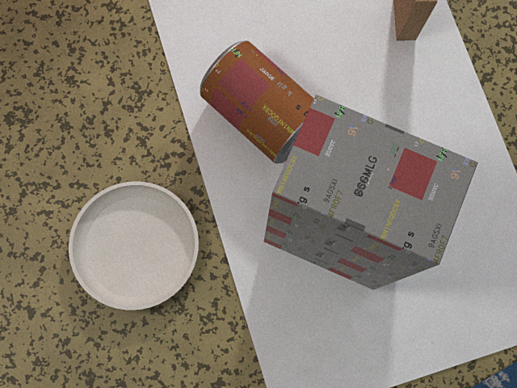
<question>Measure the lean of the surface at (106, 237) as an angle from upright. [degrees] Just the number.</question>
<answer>90</answer>
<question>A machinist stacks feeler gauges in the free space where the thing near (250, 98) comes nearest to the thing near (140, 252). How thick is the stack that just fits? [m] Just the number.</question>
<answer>0.09</answer>
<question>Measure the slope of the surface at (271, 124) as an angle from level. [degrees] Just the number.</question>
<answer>32</answer>
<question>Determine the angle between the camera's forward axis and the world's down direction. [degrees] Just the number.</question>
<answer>12</answer>
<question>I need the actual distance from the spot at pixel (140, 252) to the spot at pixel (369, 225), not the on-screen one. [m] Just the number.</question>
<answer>0.30</answer>
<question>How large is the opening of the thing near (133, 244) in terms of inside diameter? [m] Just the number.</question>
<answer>0.12</answer>
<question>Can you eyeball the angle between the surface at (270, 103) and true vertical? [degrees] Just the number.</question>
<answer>80</answer>
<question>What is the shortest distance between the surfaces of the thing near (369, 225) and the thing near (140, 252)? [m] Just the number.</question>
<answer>0.06</answer>
